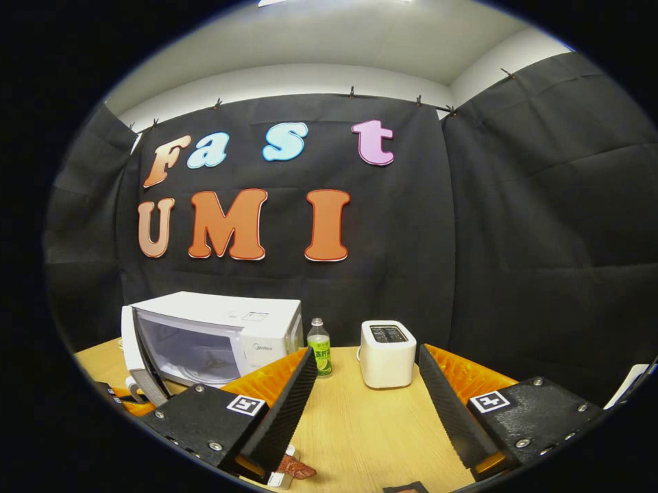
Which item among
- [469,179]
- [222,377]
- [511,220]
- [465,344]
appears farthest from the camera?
[469,179]

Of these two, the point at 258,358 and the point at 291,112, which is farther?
the point at 291,112

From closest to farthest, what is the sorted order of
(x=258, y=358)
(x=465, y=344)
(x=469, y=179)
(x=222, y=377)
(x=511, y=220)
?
1. (x=258, y=358)
2. (x=222, y=377)
3. (x=511, y=220)
4. (x=465, y=344)
5. (x=469, y=179)

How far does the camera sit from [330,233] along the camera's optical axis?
0.799 meters

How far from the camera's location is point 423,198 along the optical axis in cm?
82.8

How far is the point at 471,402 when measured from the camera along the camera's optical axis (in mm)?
53

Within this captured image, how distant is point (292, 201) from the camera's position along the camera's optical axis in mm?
804

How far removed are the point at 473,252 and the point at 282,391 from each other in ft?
2.804

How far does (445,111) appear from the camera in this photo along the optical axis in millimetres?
943

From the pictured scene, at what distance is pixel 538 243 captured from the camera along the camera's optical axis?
43.3 centimetres

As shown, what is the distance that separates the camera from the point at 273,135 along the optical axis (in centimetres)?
82.5

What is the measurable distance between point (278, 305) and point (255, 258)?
325 millimetres

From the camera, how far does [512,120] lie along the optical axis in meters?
0.491

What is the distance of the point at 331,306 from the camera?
0.778 meters

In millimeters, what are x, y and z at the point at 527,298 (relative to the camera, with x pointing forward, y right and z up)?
(442, 593, -180)

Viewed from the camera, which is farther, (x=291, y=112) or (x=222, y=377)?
(x=291, y=112)

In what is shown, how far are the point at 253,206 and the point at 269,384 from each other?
31.05 inches

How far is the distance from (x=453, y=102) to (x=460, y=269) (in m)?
1.309

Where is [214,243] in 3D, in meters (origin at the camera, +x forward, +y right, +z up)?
(0.781, -0.453, 0.016)

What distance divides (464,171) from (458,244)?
385mm

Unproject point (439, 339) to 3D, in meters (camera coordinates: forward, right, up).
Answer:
(0.775, 0.459, -0.463)

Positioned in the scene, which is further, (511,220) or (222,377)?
(511,220)

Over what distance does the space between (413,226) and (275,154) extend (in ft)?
2.167
